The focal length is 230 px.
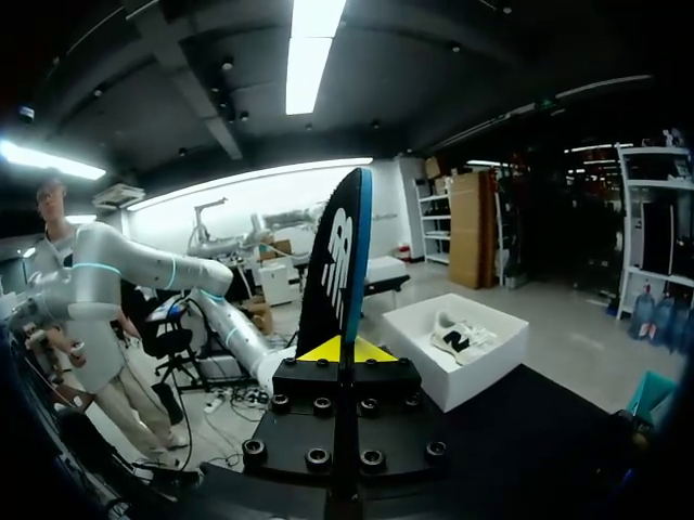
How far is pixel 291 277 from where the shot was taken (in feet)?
13.226

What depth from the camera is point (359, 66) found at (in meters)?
2.439

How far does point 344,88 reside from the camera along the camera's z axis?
3.027 metres

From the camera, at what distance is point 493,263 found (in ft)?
10.056

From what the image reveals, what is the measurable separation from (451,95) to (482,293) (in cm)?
338.5

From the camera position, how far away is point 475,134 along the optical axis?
3.477m

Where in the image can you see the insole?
[334, 272]

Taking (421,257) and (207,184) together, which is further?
(421,257)

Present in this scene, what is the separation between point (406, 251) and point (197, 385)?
4.821m

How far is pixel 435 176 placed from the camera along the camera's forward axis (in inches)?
181.38

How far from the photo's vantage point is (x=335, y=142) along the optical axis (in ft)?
15.597

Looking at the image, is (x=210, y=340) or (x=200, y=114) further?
(x=200, y=114)

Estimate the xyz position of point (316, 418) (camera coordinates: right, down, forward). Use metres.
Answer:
(-0.011, 0.054, 0.061)

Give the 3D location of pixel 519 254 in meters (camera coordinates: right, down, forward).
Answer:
(2.690, -0.021, 2.882)

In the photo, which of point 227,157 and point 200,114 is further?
point 227,157

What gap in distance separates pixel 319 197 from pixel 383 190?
4.820ft

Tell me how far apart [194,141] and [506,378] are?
5.380 metres

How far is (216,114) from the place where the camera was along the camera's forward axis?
7.642 ft
